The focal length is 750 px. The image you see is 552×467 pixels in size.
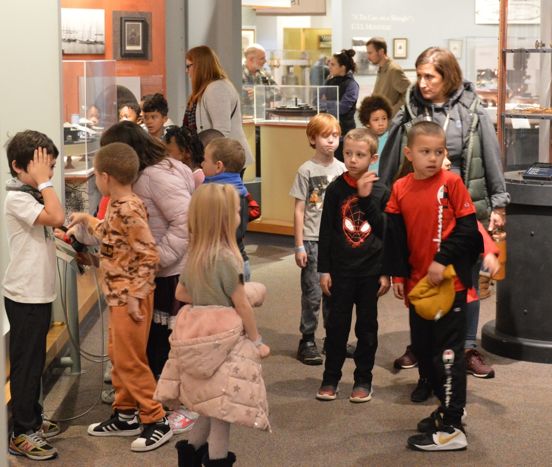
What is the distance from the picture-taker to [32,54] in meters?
3.85

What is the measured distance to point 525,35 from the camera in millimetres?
4398

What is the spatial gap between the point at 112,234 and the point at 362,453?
1381 mm

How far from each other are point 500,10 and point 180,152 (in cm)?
213

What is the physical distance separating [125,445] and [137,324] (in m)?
0.56

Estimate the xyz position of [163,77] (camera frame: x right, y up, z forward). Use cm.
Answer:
(-127, 176, 843)

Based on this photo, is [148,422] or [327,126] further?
[327,126]

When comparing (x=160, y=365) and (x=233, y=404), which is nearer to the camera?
(x=233, y=404)

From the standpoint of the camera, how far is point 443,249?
9.88 feet

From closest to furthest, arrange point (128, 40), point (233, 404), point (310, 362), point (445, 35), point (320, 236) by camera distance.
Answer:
point (233, 404) < point (320, 236) < point (310, 362) < point (128, 40) < point (445, 35)

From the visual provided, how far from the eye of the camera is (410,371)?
4105 millimetres

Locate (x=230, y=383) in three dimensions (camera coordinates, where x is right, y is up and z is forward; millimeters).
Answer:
(-152, -501, 2490)

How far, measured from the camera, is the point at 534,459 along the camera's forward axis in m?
3.05

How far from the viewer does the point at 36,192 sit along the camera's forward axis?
308 cm

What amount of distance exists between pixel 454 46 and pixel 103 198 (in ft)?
27.7

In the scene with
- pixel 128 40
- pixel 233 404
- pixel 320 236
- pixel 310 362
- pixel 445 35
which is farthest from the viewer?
pixel 445 35

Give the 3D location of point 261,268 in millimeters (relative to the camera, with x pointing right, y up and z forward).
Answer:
(-123, -306, 6512)

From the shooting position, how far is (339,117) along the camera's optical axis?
7.87 m

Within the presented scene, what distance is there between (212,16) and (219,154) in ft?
14.1

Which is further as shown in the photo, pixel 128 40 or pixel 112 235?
pixel 128 40

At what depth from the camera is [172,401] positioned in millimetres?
2646

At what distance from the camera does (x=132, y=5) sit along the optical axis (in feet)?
27.1

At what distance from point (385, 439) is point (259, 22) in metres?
10.9
